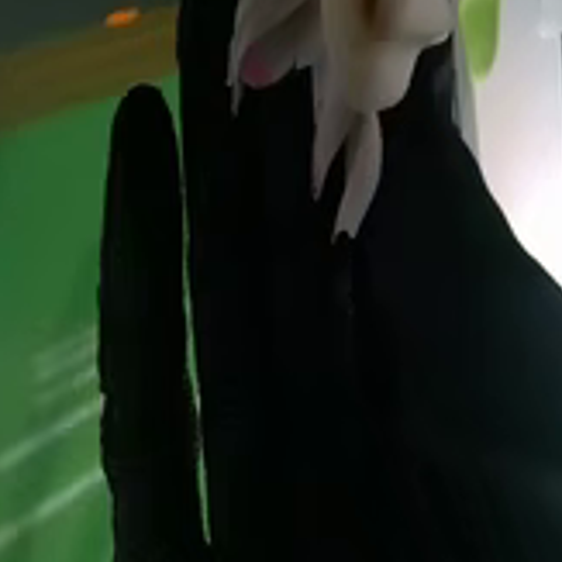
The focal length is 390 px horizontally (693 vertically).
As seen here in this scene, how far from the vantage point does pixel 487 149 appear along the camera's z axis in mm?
2954

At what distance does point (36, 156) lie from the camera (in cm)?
106.0

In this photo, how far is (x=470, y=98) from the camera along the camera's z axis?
2841 millimetres

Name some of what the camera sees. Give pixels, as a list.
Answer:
- pale flower (370, 18)

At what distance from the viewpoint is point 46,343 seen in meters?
1.08

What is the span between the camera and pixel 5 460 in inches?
41.27

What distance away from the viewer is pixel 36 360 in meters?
1.07

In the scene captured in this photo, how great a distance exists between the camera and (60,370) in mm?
1101

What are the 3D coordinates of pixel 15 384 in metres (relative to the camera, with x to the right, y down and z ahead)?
(-0.706, 0.156, 1.052)

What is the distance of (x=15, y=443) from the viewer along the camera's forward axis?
1057 mm

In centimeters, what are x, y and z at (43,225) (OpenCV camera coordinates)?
(-63.7, -8.2, 106.9)
